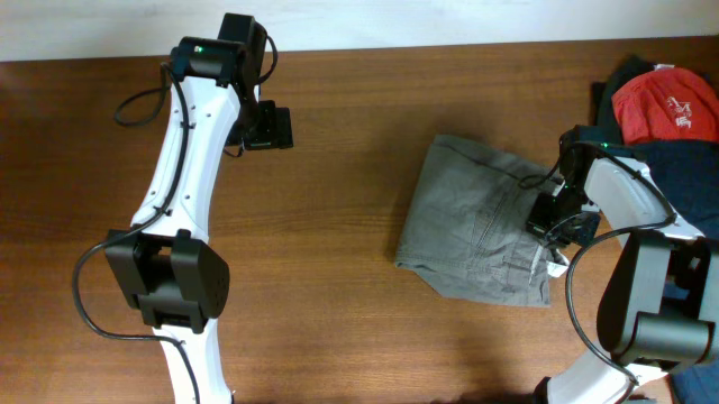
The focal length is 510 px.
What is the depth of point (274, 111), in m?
0.745
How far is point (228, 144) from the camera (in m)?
0.727
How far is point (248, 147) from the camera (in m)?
0.741
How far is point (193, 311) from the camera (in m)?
0.533
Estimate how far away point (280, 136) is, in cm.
75.8
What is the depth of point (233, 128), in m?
0.687
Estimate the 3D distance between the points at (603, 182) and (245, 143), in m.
0.475
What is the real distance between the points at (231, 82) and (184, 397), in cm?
38.4
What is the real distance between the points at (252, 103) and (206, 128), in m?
0.137
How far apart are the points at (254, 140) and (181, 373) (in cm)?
32.1
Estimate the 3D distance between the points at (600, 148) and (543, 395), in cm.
34.4
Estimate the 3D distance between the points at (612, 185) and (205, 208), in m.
0.465
